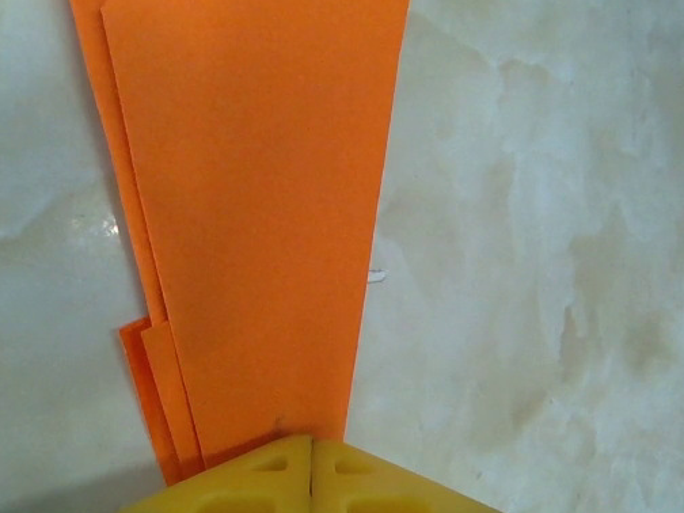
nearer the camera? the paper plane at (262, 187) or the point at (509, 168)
The paper plane at (262, 187).
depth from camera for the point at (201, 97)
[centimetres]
7.9 cm.
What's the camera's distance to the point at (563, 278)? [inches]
5.6 in.
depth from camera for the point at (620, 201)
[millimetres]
158 mm.
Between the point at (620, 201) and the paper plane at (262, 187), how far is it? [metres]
0.118 m.
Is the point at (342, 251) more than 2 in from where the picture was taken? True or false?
True.
